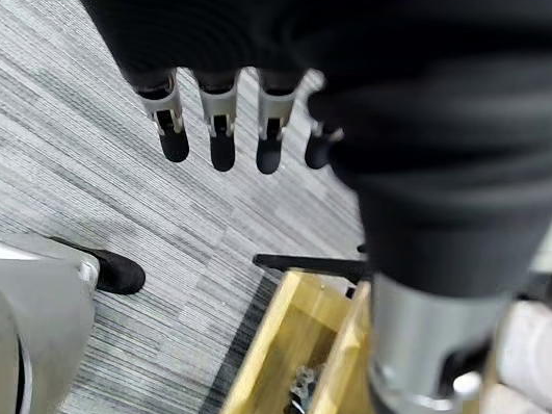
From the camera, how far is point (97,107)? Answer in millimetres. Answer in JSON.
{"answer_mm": 562}
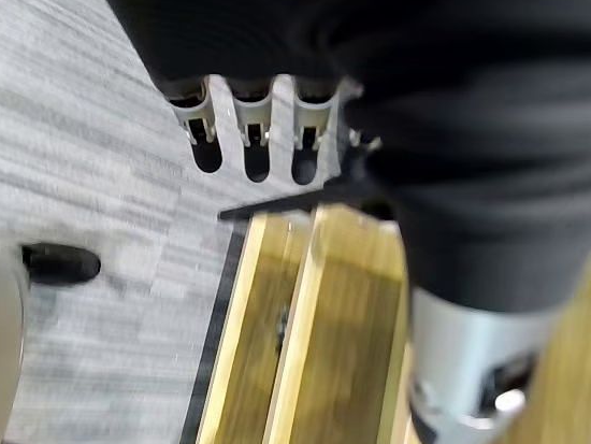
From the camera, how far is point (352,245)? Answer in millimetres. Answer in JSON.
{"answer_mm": 505}
